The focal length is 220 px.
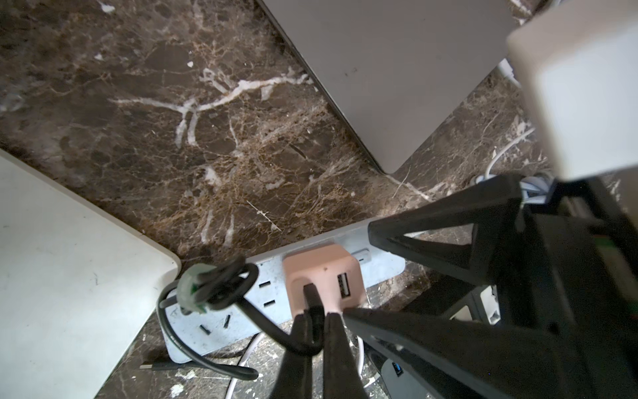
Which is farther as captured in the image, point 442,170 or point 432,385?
point 442,170

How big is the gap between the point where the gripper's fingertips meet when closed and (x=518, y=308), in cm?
9.9

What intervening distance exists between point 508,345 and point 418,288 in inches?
6.36

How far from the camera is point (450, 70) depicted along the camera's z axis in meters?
0.21

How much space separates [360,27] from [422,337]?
0.21m

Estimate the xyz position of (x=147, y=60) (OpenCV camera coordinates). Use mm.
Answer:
(-117, -91, 155)

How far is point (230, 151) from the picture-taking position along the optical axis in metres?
0.17

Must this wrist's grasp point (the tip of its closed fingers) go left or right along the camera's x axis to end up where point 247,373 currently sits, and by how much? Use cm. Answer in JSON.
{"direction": "left", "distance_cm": 4.8}

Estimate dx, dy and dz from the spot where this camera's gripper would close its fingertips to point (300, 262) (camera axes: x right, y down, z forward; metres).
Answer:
(-0.009, -0.017, 0.029)

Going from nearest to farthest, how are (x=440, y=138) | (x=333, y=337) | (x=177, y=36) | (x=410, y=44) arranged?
(x=333, y=337) → (x=177, y=36) → (x=410, y=44) → (x=440, y=138)

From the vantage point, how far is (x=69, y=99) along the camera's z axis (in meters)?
0.14

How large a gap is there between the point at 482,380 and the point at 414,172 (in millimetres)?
172

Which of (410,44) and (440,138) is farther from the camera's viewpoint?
(440,138)

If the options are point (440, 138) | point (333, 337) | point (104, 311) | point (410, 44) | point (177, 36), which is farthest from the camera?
point (440, 138)

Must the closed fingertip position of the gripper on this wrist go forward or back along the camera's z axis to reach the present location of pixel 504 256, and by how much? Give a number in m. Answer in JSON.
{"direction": "forward", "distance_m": 0.025}

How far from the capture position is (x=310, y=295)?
0.10 metres

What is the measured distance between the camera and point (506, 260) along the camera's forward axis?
0.12 meters

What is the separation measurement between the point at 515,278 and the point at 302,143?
6.18 inches

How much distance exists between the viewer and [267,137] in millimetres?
177

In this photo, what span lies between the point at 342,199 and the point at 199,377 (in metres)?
0.17

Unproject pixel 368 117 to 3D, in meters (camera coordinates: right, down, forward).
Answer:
(0.043, -0.063, 0.185)

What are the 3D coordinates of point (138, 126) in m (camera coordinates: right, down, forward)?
(-0.123, -0.047, 0.154)

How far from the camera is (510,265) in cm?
12.1

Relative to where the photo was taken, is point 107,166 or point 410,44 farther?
point 410,44

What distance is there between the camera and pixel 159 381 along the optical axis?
0.524 ft

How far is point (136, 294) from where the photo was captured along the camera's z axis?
14.3 cm

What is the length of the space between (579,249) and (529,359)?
44mm
